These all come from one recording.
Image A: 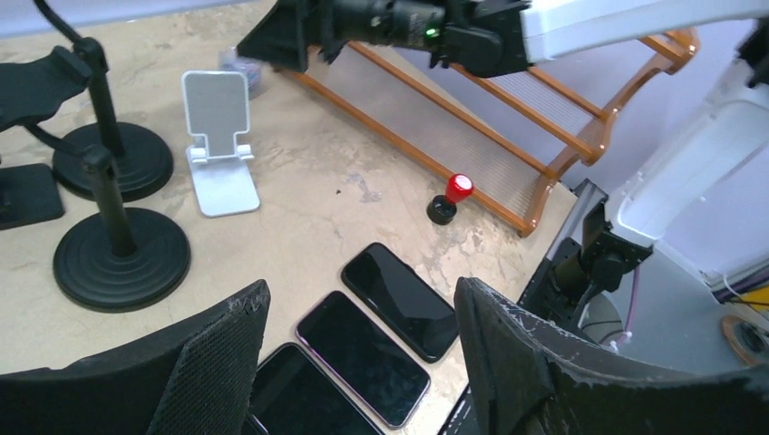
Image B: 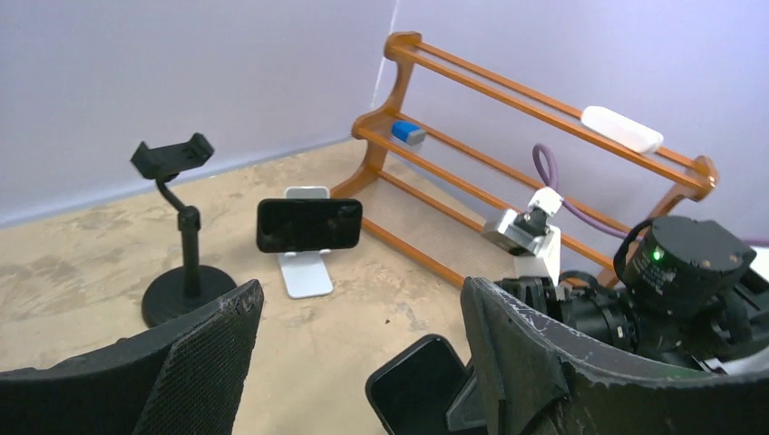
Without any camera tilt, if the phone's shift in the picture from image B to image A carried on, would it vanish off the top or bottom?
Bottom
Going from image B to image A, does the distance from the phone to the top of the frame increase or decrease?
Increase
